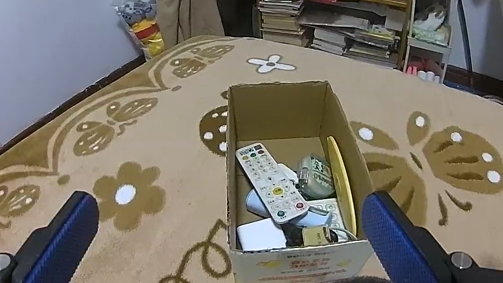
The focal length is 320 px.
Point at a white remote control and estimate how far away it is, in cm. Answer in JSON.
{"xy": [269, 183], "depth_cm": 36.5}
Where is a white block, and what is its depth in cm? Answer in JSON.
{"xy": [260, 237], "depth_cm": 32.9}
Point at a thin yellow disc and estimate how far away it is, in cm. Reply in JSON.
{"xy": [339, 172], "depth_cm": 36.7}
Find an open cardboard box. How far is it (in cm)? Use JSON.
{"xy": [280, 106], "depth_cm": 45.0}
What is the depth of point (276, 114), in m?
0.46
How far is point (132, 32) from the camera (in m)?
1.40
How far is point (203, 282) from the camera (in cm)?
31.1
